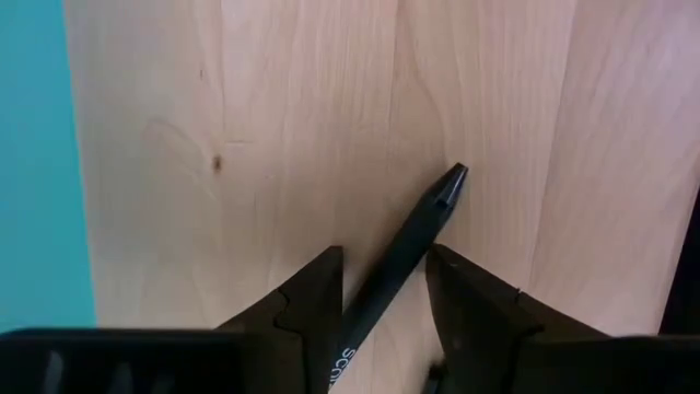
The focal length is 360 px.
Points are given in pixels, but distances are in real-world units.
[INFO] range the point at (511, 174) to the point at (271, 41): 68 mm
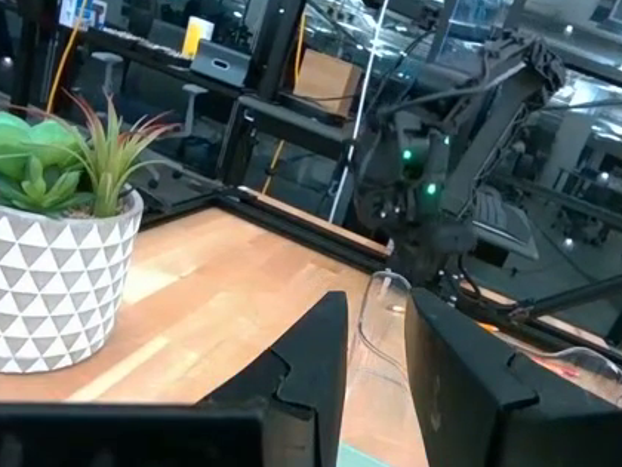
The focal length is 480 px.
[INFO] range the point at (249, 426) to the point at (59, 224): 316 mm
